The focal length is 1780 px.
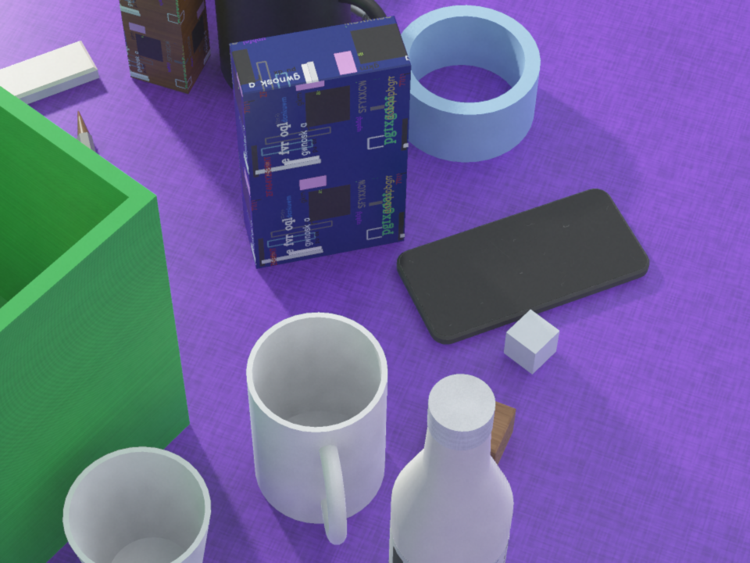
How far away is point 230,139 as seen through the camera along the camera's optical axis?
46.55 inches

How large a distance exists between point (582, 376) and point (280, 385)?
0.620 feet

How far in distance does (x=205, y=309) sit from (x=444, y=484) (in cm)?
31.7

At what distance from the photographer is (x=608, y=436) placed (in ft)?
3.459

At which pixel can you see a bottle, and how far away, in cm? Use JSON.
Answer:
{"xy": [453, 484], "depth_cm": 82.7}

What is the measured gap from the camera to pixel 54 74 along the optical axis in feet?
3.930

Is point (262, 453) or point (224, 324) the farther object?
point (224, 324)

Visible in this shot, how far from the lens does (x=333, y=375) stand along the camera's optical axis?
3.360 feet

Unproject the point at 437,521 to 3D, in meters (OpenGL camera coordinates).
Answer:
(0.030, -0.114, -0.844)

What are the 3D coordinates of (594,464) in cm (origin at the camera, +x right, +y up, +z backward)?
(12.9, -10.7, -104.3)

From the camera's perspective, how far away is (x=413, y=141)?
1179 mm

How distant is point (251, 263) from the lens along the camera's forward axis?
1124 mm

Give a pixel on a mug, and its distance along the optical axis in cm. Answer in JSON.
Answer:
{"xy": [318, 392], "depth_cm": 104.1}

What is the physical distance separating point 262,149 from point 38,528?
24.8 cm

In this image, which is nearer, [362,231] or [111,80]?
[362,231]

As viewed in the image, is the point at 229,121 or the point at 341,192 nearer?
the point at 341,192

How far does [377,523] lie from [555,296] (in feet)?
0.619

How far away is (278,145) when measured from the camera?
40.49 inches

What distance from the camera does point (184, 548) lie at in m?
1.003
